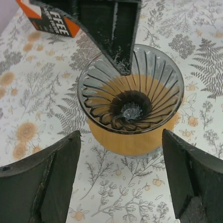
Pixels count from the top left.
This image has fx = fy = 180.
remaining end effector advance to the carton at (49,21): 39.4 cm
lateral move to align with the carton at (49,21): 18.6 cm to the left
